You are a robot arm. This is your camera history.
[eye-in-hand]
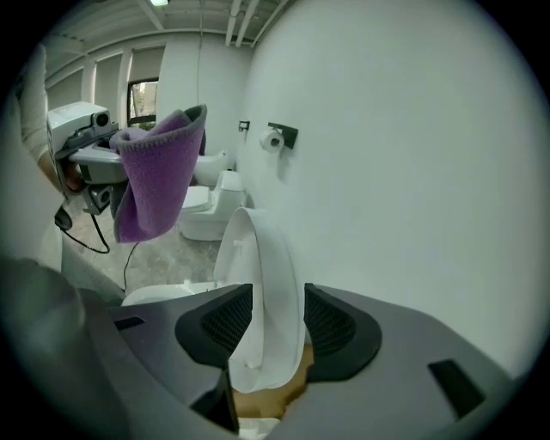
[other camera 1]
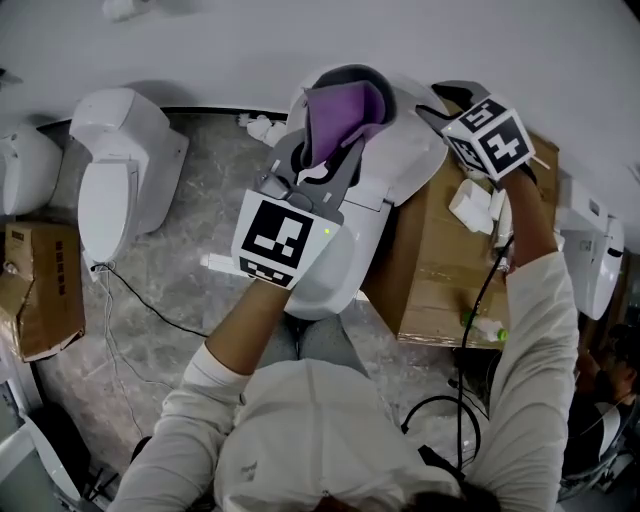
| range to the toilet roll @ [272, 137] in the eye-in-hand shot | 0.550 m |
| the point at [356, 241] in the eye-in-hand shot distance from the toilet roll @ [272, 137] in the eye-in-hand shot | 0.553 m |
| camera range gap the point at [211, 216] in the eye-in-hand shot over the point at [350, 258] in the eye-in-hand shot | 0.687 m |
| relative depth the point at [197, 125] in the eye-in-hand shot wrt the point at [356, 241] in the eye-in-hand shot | -0.245 m |
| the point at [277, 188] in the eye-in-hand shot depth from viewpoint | 0.744 m |
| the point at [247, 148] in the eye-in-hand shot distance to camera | 1.397 m |
